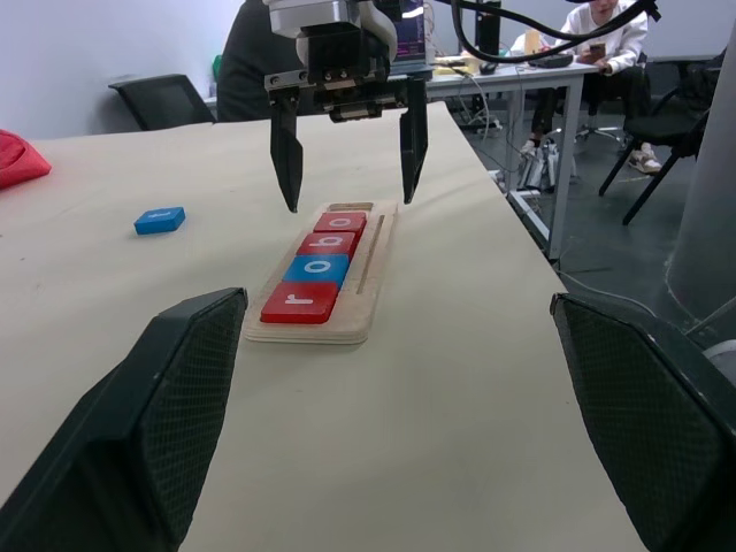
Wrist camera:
[INFO] nearer to lens (the point at <270, 77> / the point at <612, 360>): The point at <612, 360>
[INFO] camera-to-point at <16, 143> distance: 517mm
[INFO] dist the point at <564, 332> to the point at <236, 267>: 232mm
[INFO] the point at <12, 296> camera distance: 280mm
[INFO] the point at <564, 332> depth from viewpoint: 98mm
